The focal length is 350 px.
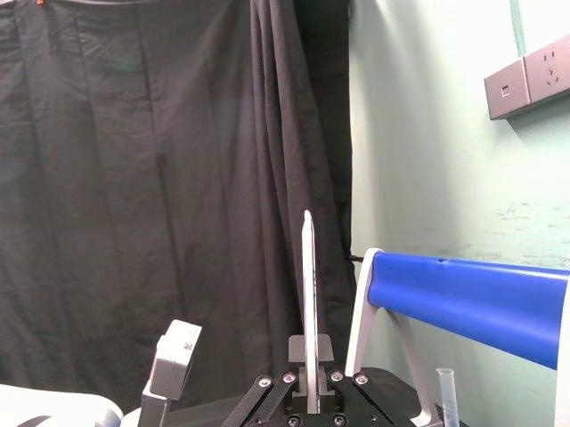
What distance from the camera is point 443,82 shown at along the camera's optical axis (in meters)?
0.846

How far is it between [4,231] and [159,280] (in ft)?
1.683

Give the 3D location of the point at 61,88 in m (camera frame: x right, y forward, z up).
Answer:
(-0.732, 1.123, 0.424)

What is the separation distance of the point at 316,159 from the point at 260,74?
348 millimetres

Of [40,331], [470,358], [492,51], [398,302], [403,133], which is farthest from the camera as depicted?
[40,331]

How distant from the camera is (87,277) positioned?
1120mm

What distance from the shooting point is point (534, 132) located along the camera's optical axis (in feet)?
2.109

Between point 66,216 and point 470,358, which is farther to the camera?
point 66,216

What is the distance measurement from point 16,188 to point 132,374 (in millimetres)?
706

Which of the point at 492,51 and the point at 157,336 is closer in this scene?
the point at 492,51

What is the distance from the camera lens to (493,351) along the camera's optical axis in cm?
78.2

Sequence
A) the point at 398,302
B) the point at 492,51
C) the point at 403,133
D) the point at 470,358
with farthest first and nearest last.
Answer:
the point at 403,133 → the point at 470,358 → the point at 492,51 → the point at 398,302

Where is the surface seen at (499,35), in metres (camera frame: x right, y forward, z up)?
(0.418, 0.689, 0.366)

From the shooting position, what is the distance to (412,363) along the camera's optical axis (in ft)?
1.653

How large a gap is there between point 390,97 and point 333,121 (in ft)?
0.648

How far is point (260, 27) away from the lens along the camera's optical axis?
1.042 meters

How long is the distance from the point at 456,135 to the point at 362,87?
0.487 meters

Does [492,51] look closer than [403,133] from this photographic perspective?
Yes

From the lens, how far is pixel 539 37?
2.008 ft

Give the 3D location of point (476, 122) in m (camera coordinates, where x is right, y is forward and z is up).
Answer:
(0.415, 0.766, 0.214)

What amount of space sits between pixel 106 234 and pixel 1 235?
328 millimetres

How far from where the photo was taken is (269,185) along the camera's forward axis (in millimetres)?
1016

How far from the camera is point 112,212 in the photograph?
1127 millimetres
